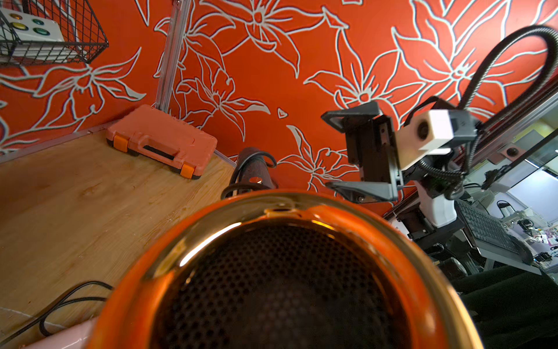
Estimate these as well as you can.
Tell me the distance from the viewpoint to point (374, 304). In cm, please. 6.4cm
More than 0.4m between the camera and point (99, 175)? yes
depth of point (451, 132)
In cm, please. 21.5cm
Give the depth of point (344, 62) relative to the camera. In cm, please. 60.4cm
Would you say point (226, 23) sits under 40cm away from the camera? no
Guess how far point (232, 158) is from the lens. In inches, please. 34.3in
